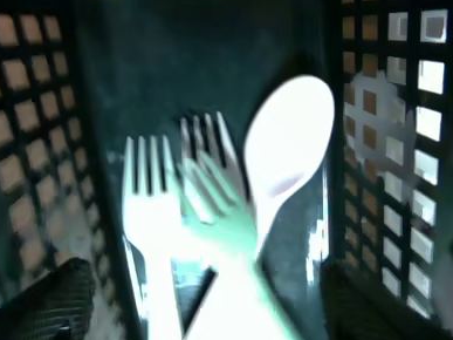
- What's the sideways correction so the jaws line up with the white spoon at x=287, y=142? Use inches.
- 1.4 in right.
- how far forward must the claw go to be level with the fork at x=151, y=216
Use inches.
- 2.6 in.
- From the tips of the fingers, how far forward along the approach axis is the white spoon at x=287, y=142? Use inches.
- 3.0 in.
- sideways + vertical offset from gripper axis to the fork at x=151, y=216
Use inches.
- 0.9 in left, 1.2 in down.
